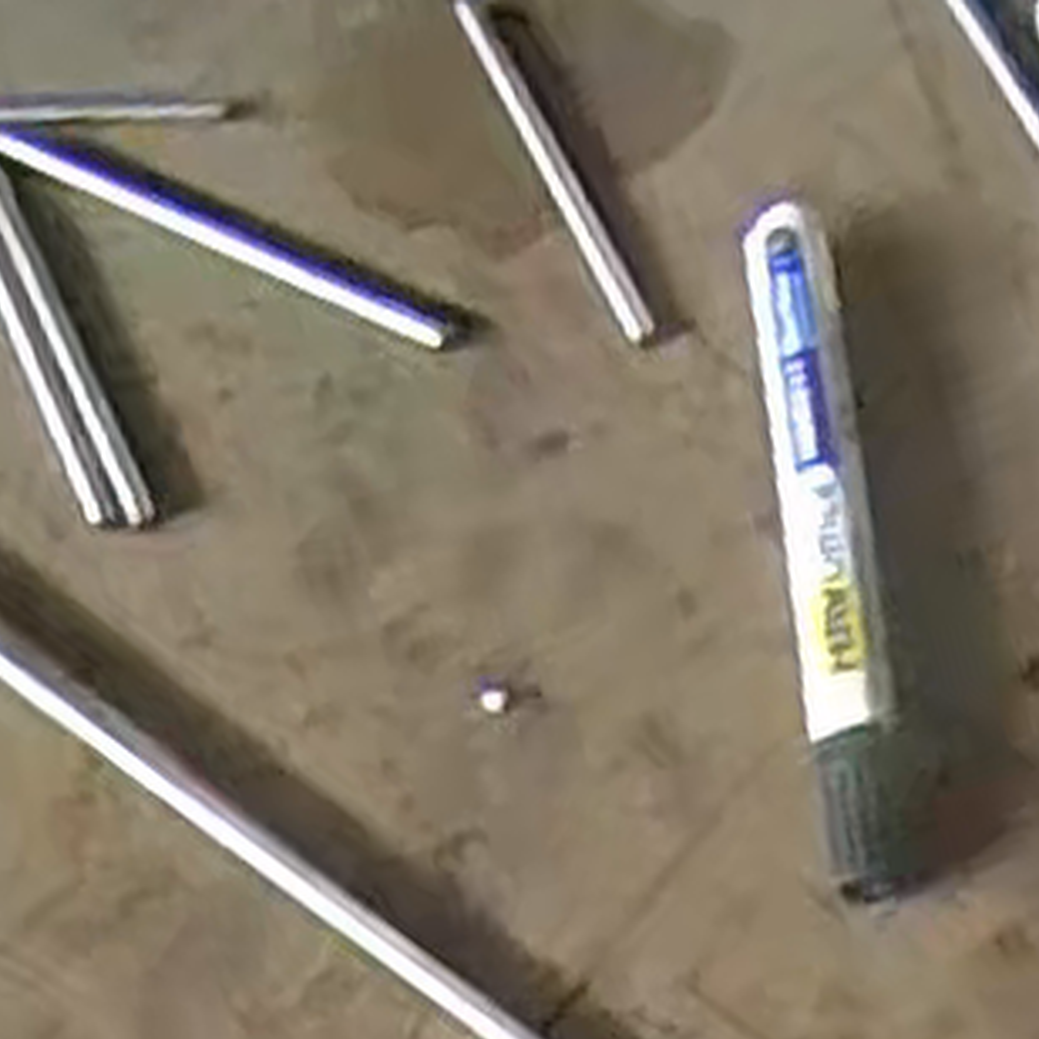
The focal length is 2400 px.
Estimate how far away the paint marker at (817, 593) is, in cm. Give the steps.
Opposite edges: (777, 201), (878, 902)
Physical size across the view ≈ 12.8 cm
Size in the image = √((878 − 777)² + (902 − 201)²) = 708 px
Depth = focal length × physical size / size in the image = 2400 × 12.8 / 708 = 43.4 cm
